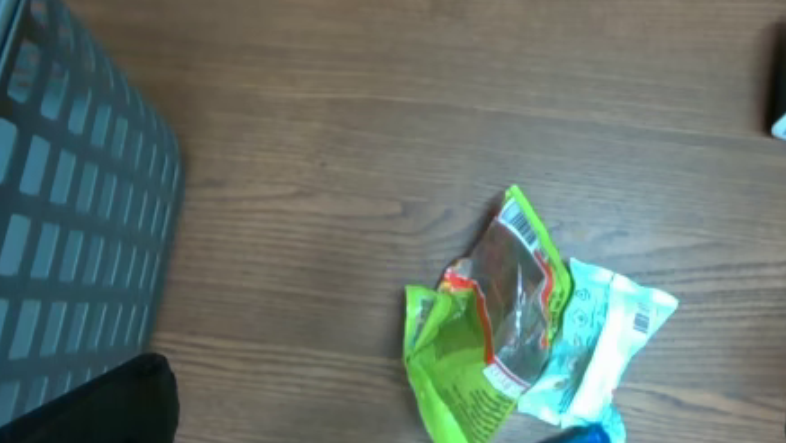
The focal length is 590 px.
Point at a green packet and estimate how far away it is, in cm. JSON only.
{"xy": [482, 321], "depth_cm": 40.9}
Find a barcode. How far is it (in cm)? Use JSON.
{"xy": [511, 216], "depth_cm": 43.1}
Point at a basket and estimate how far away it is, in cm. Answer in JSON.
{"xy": [38, 159], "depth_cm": 26.9}
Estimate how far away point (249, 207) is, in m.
0.476
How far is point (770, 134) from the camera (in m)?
0.516
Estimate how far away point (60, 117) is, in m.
0.283
